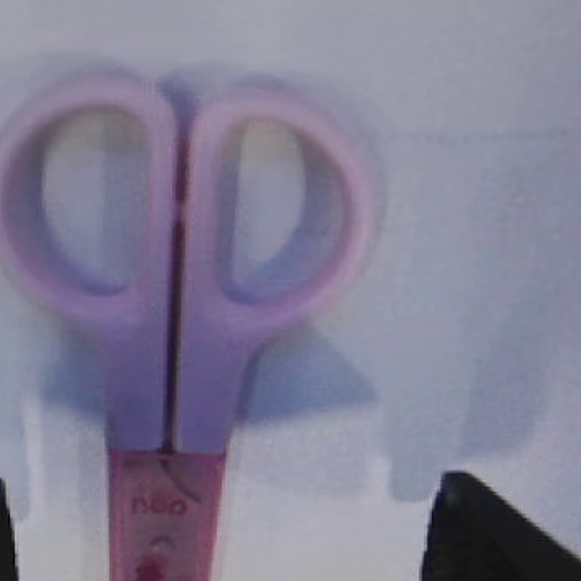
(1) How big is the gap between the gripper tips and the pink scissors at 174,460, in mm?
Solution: 9
